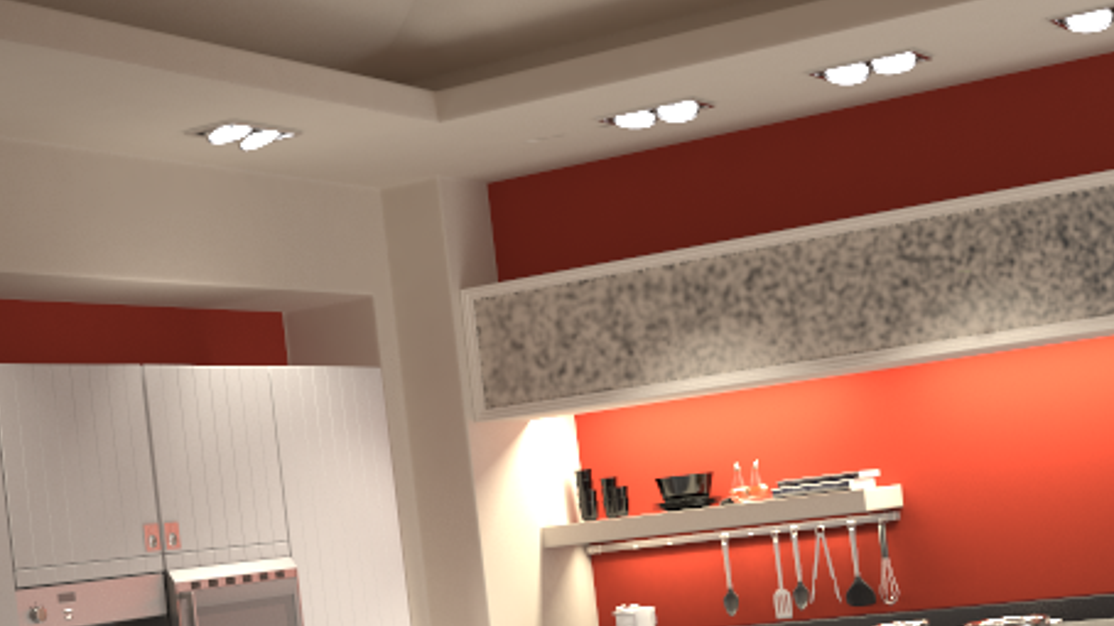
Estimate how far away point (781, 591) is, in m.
8.468
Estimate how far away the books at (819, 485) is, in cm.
814.5
